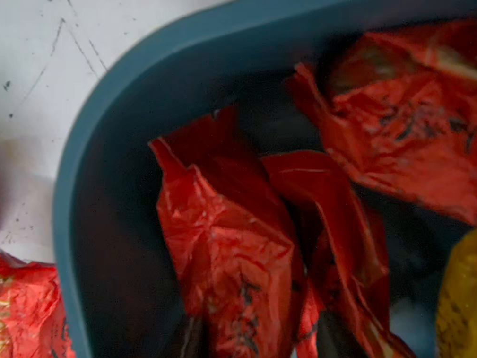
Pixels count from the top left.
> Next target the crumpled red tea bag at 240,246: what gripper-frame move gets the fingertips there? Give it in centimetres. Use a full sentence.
My fingers reach the crumpled red tea bag at 240,246 once I move 0.5 centimetres to the left, 2.6 centimetres up and 0.5 centimetres forward.
